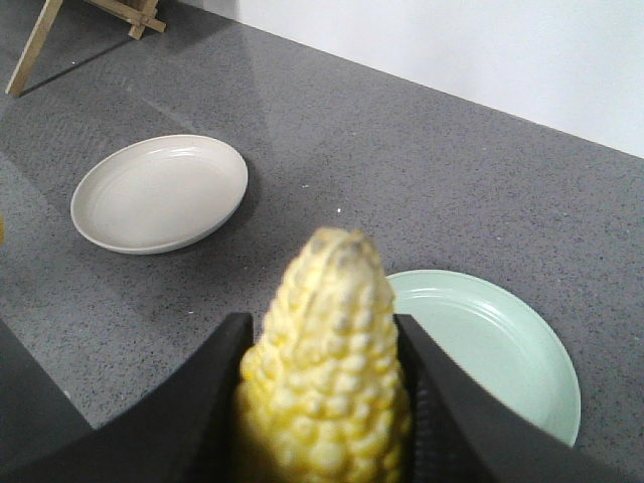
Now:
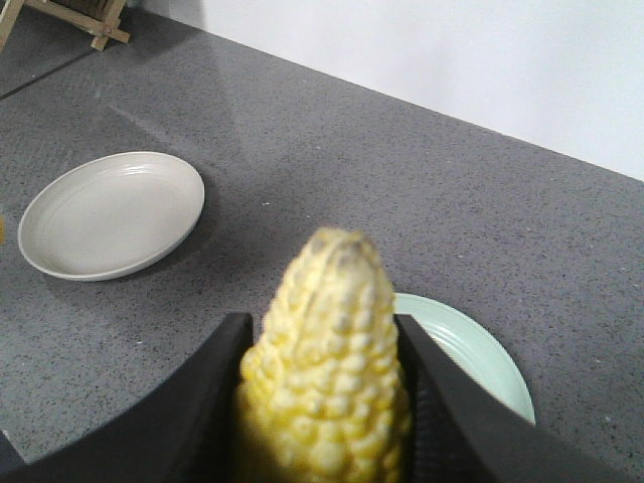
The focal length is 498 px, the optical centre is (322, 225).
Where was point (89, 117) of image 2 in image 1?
[129, 102]
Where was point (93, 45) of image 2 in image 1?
[130, 34]
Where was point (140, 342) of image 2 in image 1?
[191, 312]
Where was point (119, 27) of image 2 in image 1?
[155, 17]
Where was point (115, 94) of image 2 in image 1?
[153, 80]
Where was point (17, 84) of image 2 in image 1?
[58, 69]
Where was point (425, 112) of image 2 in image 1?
[459, 101]
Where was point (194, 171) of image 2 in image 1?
[237, 154]
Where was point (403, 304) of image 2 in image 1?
[444, 281]
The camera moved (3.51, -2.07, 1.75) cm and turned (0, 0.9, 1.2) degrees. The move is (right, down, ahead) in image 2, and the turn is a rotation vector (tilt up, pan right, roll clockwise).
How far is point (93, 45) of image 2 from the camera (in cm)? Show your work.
Same point in image 1: (130, 34)
Lens distortion: small
With the camera's turn undone = (130, 34) rotated by (0, -0.9, -1.2) degrees = (117, 37)
Parallax in x = 117 - 93 = 24 px
Pixels from centre = 117 - 322 = -205 px
Depth = (focal length * move right - pixels from centre * move ahead) / parallax = (498 * 3.51 - (-205) * 1.75) / 24 = (1747.98 - (-358.75)) / 24 = 2106.73 / 24 = 87.8 cm
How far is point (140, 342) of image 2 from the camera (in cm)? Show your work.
Same point in image 1: (191, 312)
Lens distortion: small
With the camera's turn undone = (191, 312) rotated by (0, -0.9, -1.2) degrees = (184, 315)
Parallax in x = 184 - 140 = 44 px
Pixels from centre = 184 - 322 = -138 px
Depth = (focal length * move right - pixels from centre * move ahead) / parallax = (498 * 3.51 - (-138) * 1.75) / 44 = (1747.98 - (-241.5)) / 44 = 1989.48 / 44 = 45.2 cm
